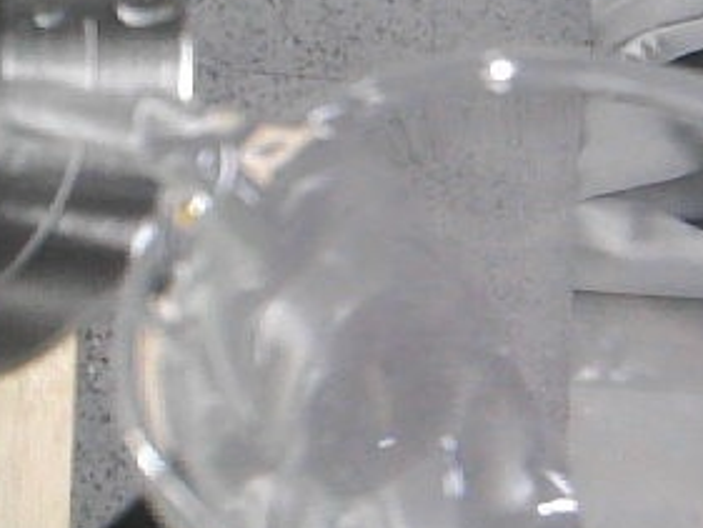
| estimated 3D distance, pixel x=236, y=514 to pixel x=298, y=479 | 8 mm. |
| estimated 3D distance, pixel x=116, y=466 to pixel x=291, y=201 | 210 mm. |
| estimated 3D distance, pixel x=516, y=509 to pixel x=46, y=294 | 42 mm. |
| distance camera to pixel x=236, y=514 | 93 mm. |
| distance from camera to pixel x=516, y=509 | 102 mm. |
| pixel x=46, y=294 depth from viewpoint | 104 mm. |
